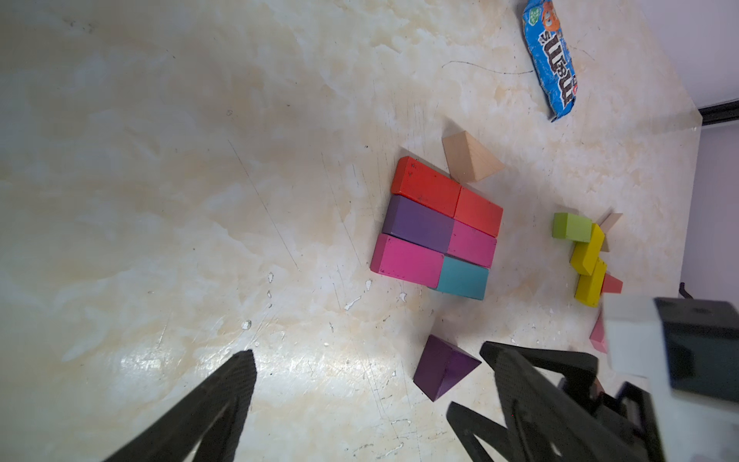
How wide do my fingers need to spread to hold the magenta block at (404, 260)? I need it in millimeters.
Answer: Best guess: 28 mm.
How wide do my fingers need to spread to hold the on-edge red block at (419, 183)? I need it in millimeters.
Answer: Best guess: 29 mm.
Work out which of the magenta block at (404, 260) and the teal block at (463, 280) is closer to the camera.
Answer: The magenta block is closest.
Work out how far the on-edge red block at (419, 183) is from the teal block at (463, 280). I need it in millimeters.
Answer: 94 mm
